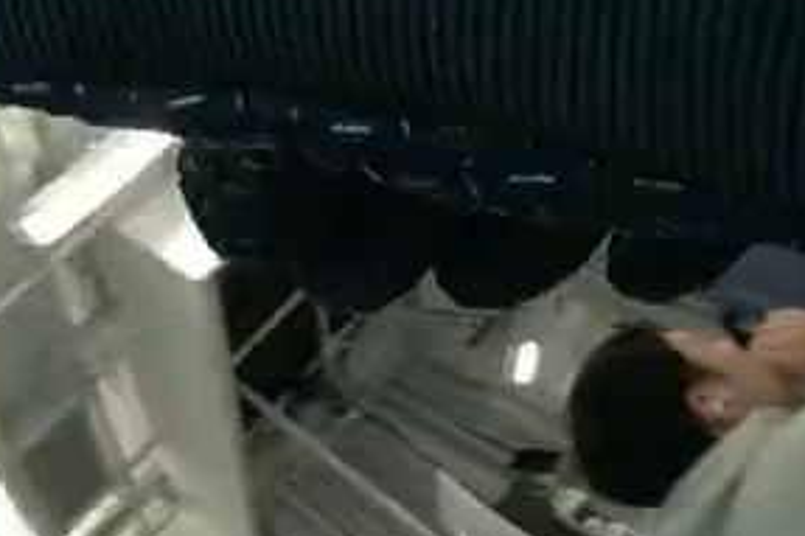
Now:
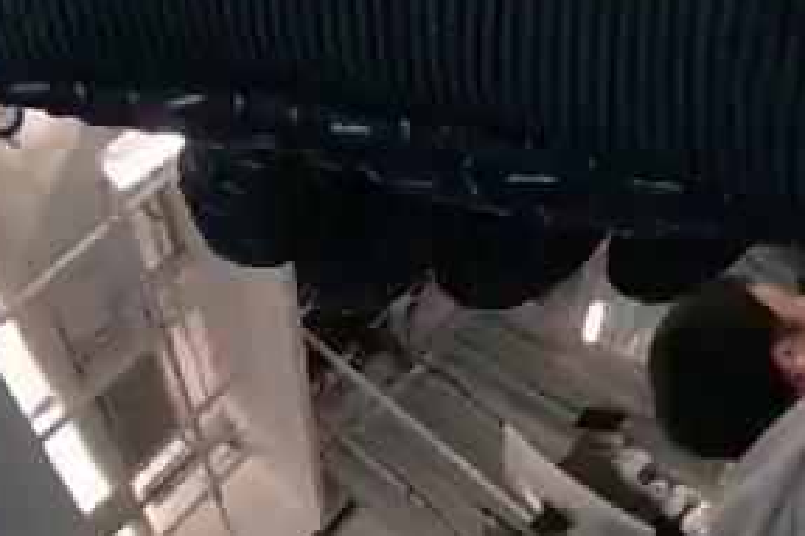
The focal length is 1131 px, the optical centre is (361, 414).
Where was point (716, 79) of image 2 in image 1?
on the gripper
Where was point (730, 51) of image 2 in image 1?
on the gripper
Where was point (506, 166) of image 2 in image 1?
on the gripper
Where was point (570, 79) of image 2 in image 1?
on the gripper
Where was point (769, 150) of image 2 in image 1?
on the gripper
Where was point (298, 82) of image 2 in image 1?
on the gripper
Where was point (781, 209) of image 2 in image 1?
on the gripper
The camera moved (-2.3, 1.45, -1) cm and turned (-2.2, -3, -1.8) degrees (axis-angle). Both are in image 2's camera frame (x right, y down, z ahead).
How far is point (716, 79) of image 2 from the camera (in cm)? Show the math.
Same point in image 1: it moves with the camera, so can't triangulate
Depth by eye ≈ 6.4 cm
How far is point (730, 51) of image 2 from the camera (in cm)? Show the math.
Same point in image 1: it moves with the camera, so can't triangulate
Depth by eye ≈ 6.3 cm
